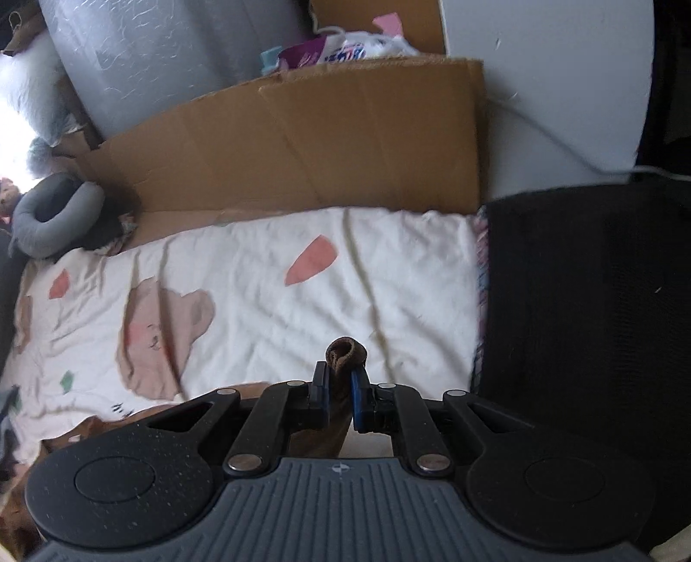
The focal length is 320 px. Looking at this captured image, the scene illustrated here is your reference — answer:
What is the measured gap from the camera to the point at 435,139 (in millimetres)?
299

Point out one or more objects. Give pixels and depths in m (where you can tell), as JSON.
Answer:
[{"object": "black chair", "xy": [583, 303], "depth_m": 0.162}, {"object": "grey neck pillow", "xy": [52, 216]}, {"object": "cardboard wall", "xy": [302, 143], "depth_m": 0.364}]

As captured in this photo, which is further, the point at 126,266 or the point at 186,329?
the point at 126,266

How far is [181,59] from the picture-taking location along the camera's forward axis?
1.199 feet

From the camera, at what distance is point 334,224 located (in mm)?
411

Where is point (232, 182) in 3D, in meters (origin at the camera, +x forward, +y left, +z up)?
(0.487, 0.191, 0.188)

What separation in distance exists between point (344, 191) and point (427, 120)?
16.4 centimetres

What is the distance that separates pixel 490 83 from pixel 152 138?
1.809 feet

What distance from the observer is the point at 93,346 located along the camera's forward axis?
1.326ft

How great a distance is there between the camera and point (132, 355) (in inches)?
14.80

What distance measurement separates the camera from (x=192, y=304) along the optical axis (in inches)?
15.80

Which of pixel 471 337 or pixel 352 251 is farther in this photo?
pixel 352 251

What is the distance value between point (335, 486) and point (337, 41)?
1.442ft

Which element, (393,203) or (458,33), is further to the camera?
(393,203)

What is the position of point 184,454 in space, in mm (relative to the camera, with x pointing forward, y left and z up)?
(54, 34, -33)

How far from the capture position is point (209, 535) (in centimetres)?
3.6

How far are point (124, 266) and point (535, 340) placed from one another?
0.636 meters

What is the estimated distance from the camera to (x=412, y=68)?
0.764ft
